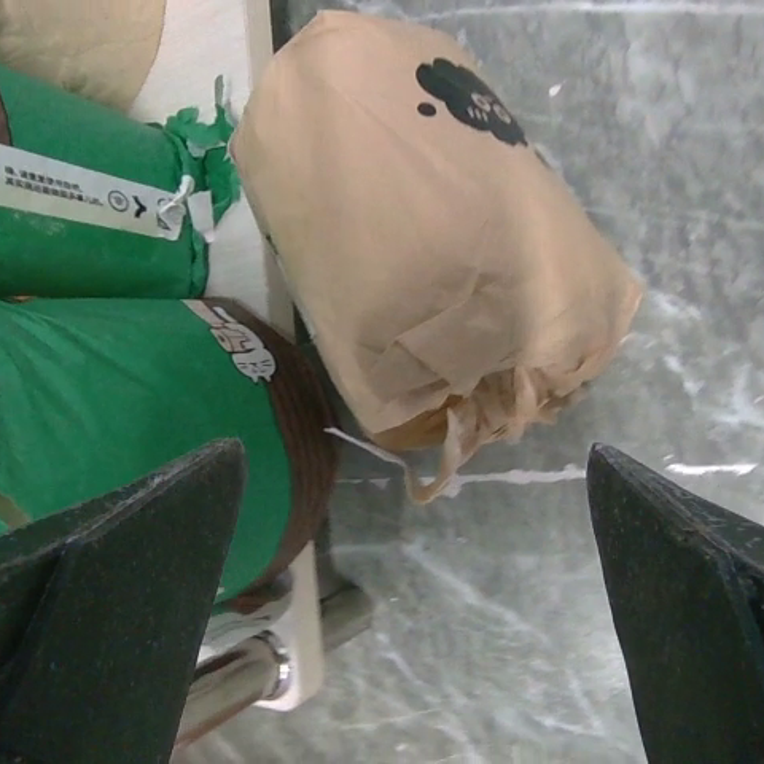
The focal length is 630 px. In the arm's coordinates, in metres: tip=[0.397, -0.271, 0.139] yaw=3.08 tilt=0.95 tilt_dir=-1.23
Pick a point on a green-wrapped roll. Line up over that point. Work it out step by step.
Green-wrapped roll: at (64, 198)
Going straight down, the gripper lands at: (592, 425)
Error right in the image ≈ -0.144 m
Error up in the image ≈ 0.081 m
Image right, in the arm's axes = (cos(yaw), sin(yaw)) = (cos(3.08), sin(3.08)) = (-0.998, 0.062)
Image up, in the arm's axes = (-sin(yaw), cos(yaw)) = (-0.062, -0.998)
Move = error right × image right + error up × image up = -0.144 × (-0.998, 0.062) + 0.081 × (-0.062, -0.998) = (0.139, -0.090) m
Goal = tip + move = (0.397, -0.271) + (0.139, -0.090) = (0.536, -0.361) m
Length of the move = √(0.139² + (-0.090)²) = 0.166 m
Already lined up (within 0.02 m)? 0.166 ≥ 0.02, so no
